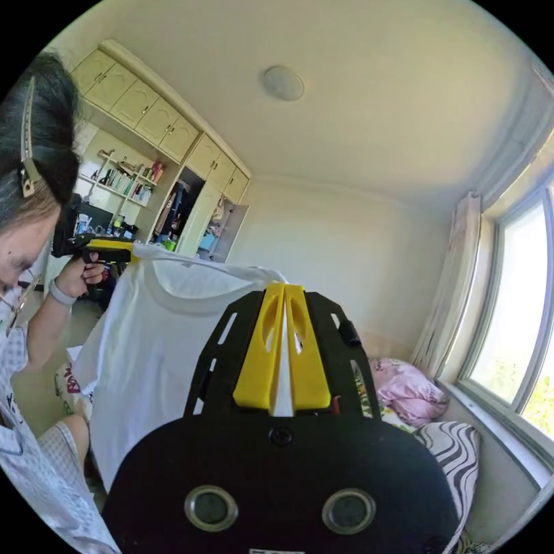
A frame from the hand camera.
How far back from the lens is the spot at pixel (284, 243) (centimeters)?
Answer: The spot at pixel (284, 243) is at a depth of 285.3 centimeters.
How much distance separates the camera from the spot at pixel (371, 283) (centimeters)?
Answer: Along the camera's viewing axis, the spot at pixel (371, 283) is 230.6 centimeters out.
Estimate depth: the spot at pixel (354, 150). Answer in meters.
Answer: In this image, the depth of the spot at pixel (354, 150) is roughly 1.840 meters.
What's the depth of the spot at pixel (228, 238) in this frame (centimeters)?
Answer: The distance between the lens and the spot at pixel (228, 238) is 322.8 centimeters.
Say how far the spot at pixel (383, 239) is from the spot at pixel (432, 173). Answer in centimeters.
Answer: From the spot at pixel (383, 239) to the spot at pixel (432, 173) it is 107.1 centimeters.
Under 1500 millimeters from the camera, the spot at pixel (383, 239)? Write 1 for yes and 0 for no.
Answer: 0
